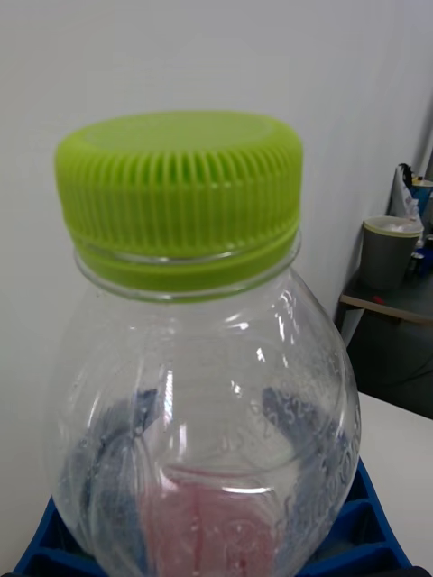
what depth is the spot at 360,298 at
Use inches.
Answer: 50.5 in.
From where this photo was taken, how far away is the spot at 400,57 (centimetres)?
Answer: 104.5 cm.
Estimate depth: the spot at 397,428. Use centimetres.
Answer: 62.0 cm.
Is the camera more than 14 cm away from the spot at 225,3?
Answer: Yes.
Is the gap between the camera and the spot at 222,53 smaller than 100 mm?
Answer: No.
